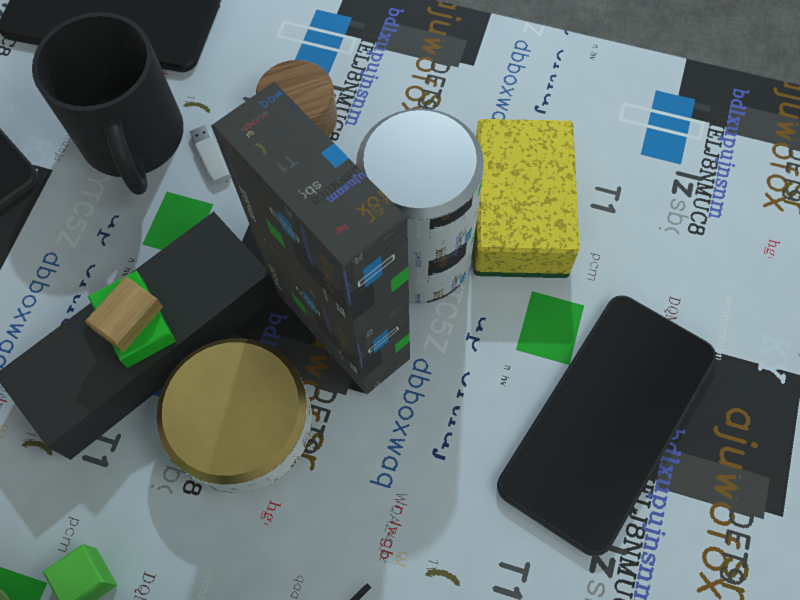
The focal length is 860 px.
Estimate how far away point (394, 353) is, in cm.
49.6
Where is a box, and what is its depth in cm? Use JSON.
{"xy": [322, 233], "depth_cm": 35.4}
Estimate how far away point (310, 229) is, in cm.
35.4
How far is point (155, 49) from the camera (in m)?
0.61
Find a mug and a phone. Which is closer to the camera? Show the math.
Mug: pixel (100, 75), depth ≈ 58.4 cm
Phone: pixel (606, 425), depth ≈ 50.4 cm
Depths: 50.4 < 58.4
Closer to the camera: phone
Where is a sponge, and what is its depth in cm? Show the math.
Position in the image: (527, 199)
Edge pixels: (526, 276), (529, 120)
Apparent size = sqrt((529 - 526)^2 + (276 - 120)^2) = 156 px
Actual size ≈ 9.9 cm
Depth = focal length * actual size / apparent size = 860 * 9.9 / 156 = 54.6 cm
